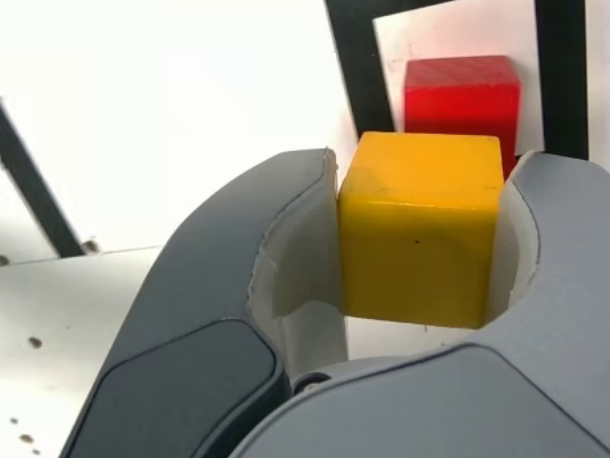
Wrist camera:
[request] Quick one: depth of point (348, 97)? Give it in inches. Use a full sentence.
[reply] From where the picture was taken, point (348, 97) is about 8.8 in away.
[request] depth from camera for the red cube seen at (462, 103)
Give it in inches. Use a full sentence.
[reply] The range from the camera to the red cube seen at (462, 103) is 6.8 in.
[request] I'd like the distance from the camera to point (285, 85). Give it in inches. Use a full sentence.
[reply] From the viewpoint of this photo, point (285, 85) is 8.9 in away.
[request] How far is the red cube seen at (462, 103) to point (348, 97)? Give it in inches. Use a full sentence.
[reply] The segment joining the red cube seen at (462, 103) and point (348, 97) has a length of 2.4 in.
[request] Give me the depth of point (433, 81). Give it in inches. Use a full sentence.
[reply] Along the camera's viewing axis, point (433, 81) is 7.1 in out.
